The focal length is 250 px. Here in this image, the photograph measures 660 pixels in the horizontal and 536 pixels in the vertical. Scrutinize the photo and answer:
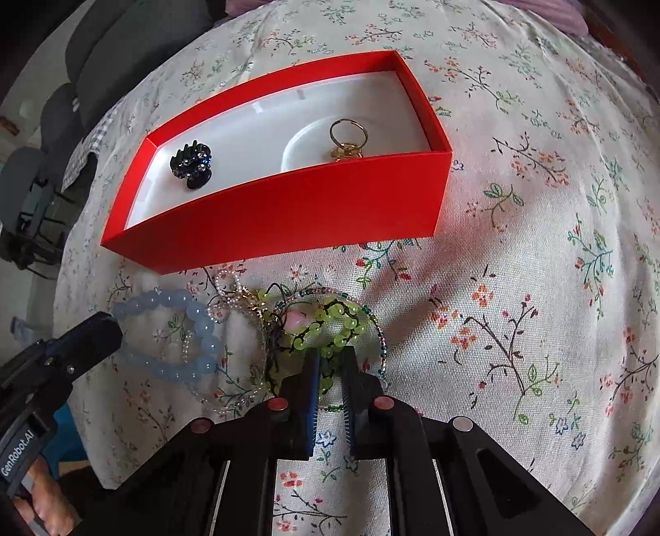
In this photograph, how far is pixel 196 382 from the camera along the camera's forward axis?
12.8 cm

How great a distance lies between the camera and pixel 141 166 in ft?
0.411

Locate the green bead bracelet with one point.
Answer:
[338, 317]

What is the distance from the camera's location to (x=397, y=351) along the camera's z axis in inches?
4.12

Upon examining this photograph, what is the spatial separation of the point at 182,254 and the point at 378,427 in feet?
0.422

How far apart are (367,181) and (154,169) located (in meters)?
0.153

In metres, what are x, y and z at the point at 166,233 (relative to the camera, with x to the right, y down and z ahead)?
(-0.079, -0.027, 0.102)

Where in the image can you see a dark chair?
(103, 49)

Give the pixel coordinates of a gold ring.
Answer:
(349, 139)

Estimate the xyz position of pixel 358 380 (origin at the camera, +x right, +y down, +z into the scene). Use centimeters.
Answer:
(1.0, 3.4, 9.2)

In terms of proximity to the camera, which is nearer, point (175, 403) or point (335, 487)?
point (335, 487)

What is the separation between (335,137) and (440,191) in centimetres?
5.5

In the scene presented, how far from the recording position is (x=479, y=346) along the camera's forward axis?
0.310ft

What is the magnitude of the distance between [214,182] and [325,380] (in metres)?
0.114

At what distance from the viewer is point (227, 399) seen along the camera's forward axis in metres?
0.121

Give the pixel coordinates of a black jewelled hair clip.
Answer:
[191, 163]

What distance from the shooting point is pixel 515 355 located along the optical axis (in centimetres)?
8.9

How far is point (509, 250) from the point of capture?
0.319ft

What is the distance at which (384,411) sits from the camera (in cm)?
7.3

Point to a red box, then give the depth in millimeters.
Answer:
(288, 215), 97 millimeters

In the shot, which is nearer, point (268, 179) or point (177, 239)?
point (268, 179)

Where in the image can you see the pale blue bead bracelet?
(206, 330)

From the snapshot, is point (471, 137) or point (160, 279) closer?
point (471, 137)
